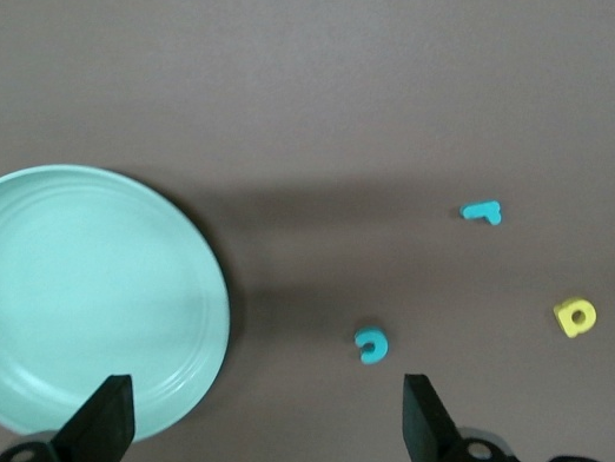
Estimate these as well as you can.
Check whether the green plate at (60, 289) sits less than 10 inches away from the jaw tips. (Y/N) Y
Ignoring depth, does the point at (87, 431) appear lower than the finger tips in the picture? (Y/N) Y
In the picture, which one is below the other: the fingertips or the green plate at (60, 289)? the fingertips
